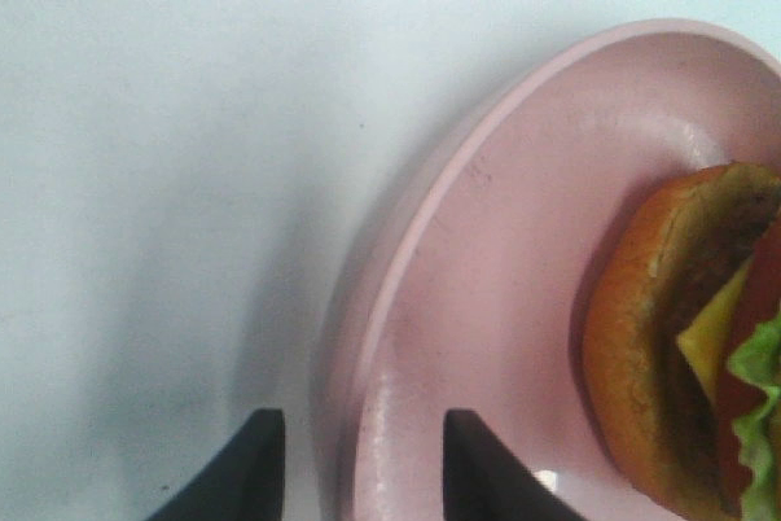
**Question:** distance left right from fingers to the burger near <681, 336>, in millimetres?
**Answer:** Right by 72 mm.

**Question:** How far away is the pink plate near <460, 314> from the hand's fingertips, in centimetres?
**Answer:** 5.2 cm.

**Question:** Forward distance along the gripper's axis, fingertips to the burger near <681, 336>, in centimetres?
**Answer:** 3.2 cm.

